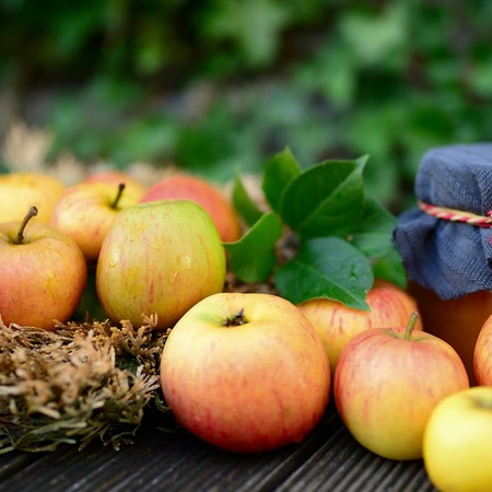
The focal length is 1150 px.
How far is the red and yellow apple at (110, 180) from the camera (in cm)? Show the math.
Opposite edges: (88, 175), (145, 193)
Real span ≈ 3.4 cm
Apparent span = √((145 - 88)² + (193 - 175)²) = 60 px
Distance from the camera = focal length · real span / apparent span = 1150 · 3.4 / 60 = 65.2 cm
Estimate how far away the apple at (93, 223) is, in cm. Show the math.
Opposite edges: (137, 183), (84, 256)
Real span ≈ 4.7 cm
Apparent span = √((137 - 84)² + (256 - 183)²) = 90 px
Distance from the camera = focal length · real span / apparent span = 1150 · 4.7 / 90 = 60.1 cm
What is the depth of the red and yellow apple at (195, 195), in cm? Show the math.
Opposite edges: (146, 190), (241, 235)
Real span ≈ 5.8 cm
Apparent span = √((241 - 146)² + (235 - 190)²) = 105 px
Distance from the camera = focal length · real span / apparent span = 1150 · 5.8 / 105 = 63.5 cm
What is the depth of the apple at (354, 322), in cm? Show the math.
Opposite edges: (319, 339), (406, 292)
Real span ≈ 4.9 cm
Apparent span = √((406 - 319)² + (339 - 292)²) = 99 px
Distance from the camera = focal length · real span / apparent span = 1150 · 4.9 / 99 = 56.9 cm
